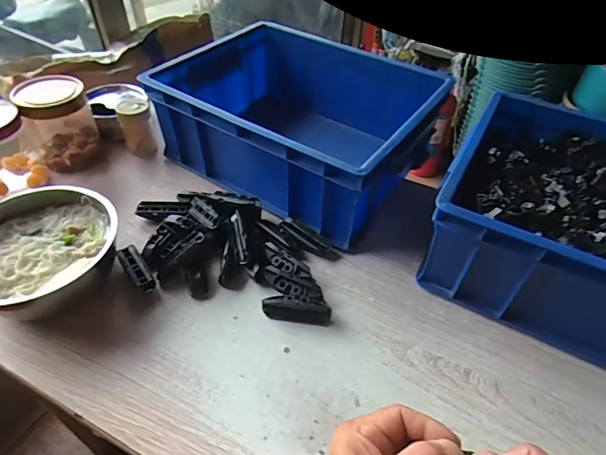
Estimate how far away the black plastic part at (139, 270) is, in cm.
45.9
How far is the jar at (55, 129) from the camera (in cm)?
57.8
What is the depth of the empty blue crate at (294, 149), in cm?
58.8
